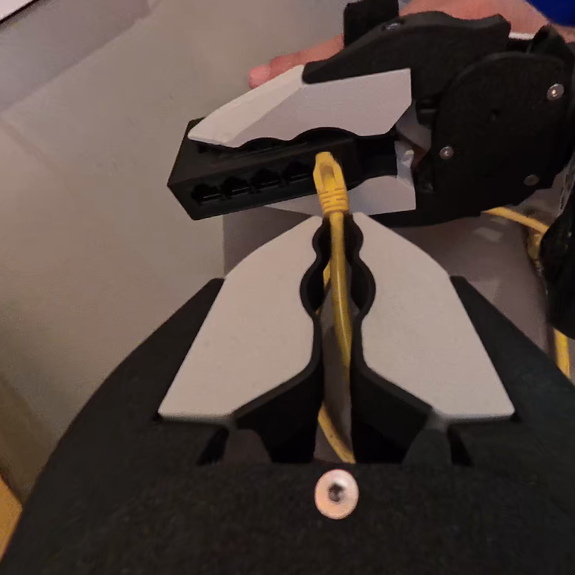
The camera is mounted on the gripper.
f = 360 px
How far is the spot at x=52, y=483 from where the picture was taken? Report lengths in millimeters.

About 64 mm.

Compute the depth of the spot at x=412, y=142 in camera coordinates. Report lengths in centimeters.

16.1 cm, roughly.

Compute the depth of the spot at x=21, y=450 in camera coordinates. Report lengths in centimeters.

Somewhere near 23.1 cm.

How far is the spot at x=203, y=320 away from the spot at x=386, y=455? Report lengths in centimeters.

Close to 16.4 cm.

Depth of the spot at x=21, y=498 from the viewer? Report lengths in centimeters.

Roughly 22.8 cm from the viewpoint.

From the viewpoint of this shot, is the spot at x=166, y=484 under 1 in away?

no

